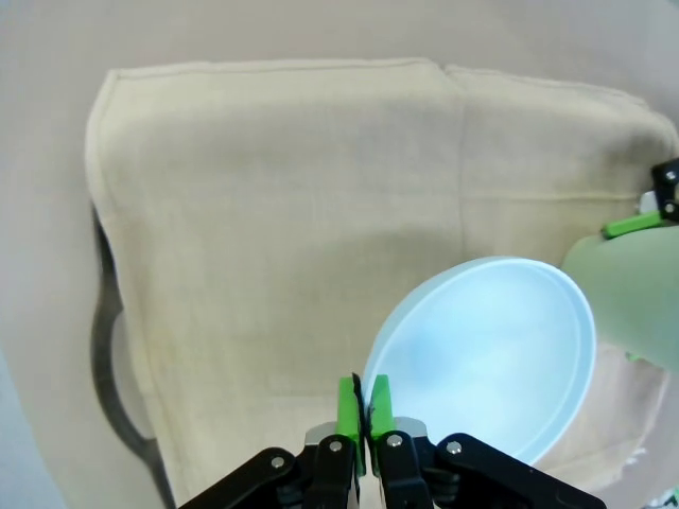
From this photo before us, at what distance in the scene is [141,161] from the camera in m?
0.188

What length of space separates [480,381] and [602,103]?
260 mm

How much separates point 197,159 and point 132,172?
3.9 cm

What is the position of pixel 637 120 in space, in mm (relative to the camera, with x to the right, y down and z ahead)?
(273, -128, 251)

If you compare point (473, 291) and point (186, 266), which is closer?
point (473, 291)

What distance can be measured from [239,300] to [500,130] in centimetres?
18.7

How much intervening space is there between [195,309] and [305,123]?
0.120 meters

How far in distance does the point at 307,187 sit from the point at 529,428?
0.569ft

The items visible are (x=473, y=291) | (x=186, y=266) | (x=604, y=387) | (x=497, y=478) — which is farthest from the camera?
(x=604, y=387)

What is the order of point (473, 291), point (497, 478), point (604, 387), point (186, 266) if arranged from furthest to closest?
1. point (604, 387)
2. point (186, 266)
3. point (473, 291)
4. point (497, 478)

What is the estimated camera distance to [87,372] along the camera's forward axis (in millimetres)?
198

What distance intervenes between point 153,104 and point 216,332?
135 millimetres

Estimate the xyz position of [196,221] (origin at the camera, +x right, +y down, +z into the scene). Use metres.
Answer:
(-0.074, -0.023, 0.200)

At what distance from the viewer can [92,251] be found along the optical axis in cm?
19.1

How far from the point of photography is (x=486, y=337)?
156 mm

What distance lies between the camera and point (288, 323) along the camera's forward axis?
21.9cm

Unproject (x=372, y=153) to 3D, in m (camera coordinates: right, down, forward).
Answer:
(0.022, -0.061, 0.208)

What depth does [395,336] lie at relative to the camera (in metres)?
0.134

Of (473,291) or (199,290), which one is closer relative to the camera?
(473,291)

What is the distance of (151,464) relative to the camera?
0.705 feet

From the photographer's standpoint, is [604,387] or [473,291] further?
[604,387]

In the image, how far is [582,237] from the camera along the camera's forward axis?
23.9 centimetres

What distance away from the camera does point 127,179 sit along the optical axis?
0.619 feet
